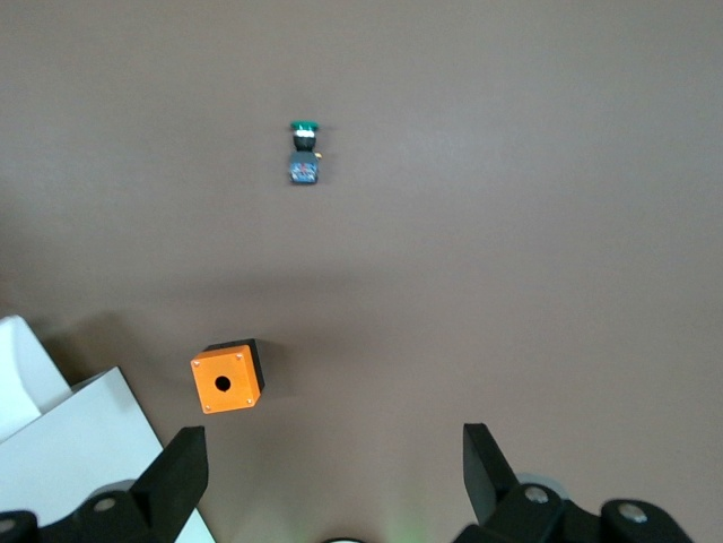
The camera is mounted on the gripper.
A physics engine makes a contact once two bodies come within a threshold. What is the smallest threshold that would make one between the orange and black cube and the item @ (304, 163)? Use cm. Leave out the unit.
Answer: 23
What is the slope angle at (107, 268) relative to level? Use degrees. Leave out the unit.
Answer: 0
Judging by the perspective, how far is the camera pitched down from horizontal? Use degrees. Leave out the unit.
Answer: 81
